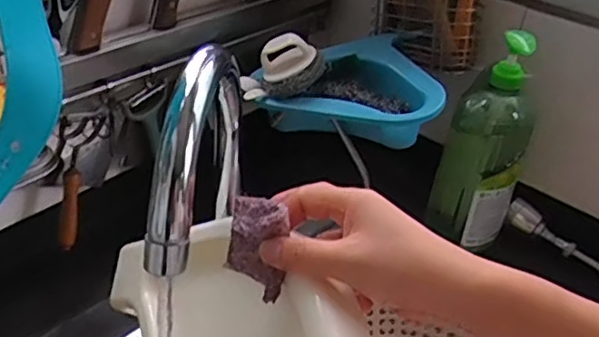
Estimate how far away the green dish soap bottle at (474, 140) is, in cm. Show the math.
Edges: (523, 29), (459, 245)
Real span ≈ 27.8 cm
Apparent span = √((523 - 459)² + (245 - 29)²) = 225 px
Focal length ≈ 620 px
Distance = focal length · real span / apparent span = 620 · 27.8 / 225 = 76.6 cm
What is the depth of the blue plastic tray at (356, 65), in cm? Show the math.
Edges: (253, 99), (446, 99)
Real span ≈ 23.8 cm
Apparent span = 446 - 253 = 193 px
Distance = focal length · real span / apparent span = 620 · 23.8 / 193 = 76.5 cm
